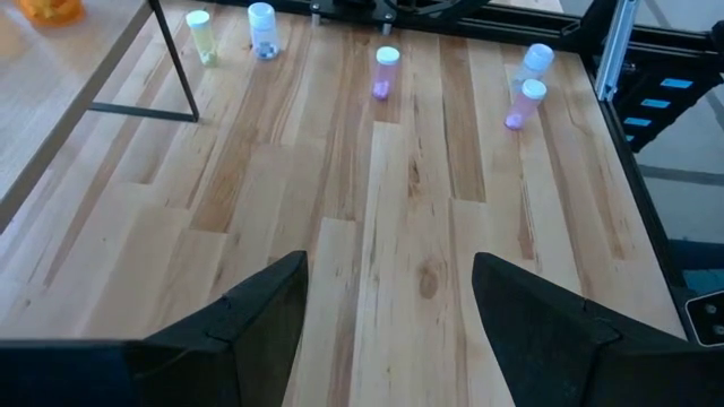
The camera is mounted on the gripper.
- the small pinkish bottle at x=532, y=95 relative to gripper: Right 18.2 cm, up 3.3 cm, forward 34.1 cm.
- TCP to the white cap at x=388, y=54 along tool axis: 36.4 cm.
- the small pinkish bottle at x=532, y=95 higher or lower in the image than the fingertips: Higher.
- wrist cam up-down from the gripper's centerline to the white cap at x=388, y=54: Up 7.6 cm.
